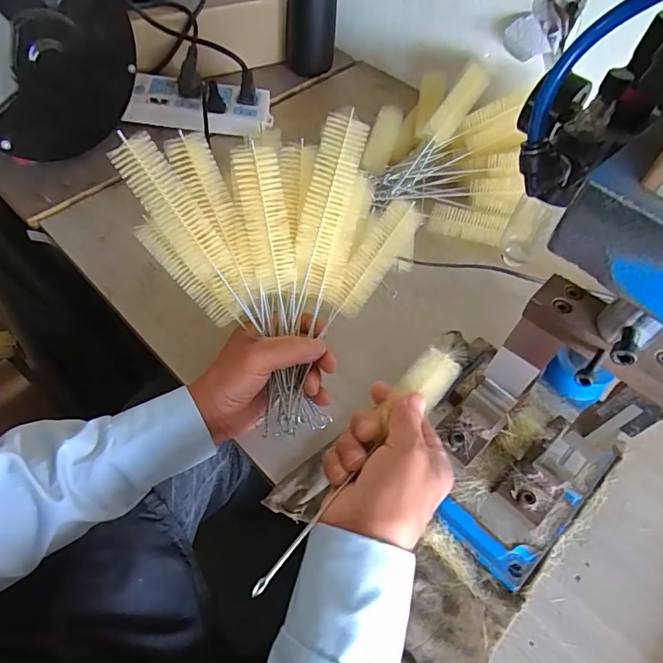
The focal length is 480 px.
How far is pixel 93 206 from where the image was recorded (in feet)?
2.00

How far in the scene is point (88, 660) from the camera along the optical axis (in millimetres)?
375

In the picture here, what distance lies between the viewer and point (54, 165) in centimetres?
63.6

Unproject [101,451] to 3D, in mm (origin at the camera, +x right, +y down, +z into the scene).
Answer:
(-186, 97, 365)

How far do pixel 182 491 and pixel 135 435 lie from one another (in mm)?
158

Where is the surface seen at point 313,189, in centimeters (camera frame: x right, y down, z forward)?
(-1.6, -11.4, 39.3)

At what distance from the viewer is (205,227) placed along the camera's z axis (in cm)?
39.5

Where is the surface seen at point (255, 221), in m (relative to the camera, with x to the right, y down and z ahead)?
(-0.065, -0.091, 0.399)

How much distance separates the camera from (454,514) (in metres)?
0.39

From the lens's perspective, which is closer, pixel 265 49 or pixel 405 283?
pixel 405 283

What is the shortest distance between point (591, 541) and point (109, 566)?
436 millimetres

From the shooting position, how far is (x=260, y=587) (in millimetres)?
276

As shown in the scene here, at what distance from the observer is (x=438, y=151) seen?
2.135 ft

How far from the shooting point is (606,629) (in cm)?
37.7

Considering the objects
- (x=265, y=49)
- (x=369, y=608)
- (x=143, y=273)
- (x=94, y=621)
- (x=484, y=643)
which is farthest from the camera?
(x=265, y=49)

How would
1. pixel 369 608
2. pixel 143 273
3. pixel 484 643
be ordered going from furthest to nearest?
pixel 143 273 → pixel 484 643 → pixel 369 608

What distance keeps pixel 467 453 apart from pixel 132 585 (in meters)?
0.34

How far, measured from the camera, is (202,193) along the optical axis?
1.263 feet

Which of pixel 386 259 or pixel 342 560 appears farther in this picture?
pixel 386 259

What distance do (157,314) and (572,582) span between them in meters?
0.47

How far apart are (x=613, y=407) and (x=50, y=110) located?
2.171 ft

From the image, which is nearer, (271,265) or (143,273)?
(271,265)

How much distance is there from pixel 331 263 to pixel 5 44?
0.45 metres
